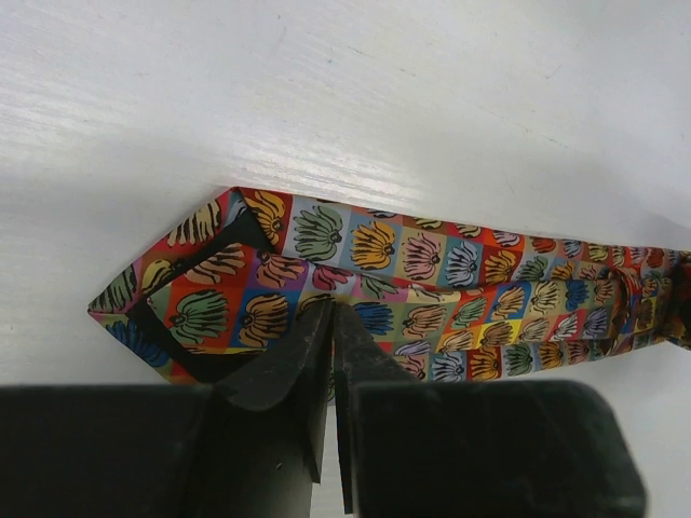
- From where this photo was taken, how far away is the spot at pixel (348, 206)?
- approx. 0.148 m
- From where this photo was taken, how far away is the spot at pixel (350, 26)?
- approx. 0.139 m
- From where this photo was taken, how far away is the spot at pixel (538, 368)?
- approx. 0.212 m
